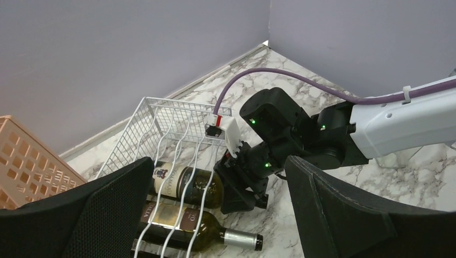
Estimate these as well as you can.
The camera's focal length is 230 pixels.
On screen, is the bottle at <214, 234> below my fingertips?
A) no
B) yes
B) yes
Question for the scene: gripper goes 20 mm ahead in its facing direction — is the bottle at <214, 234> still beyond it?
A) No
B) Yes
B) Yes
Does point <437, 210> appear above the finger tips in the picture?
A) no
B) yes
A) no
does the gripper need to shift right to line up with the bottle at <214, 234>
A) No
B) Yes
A) No
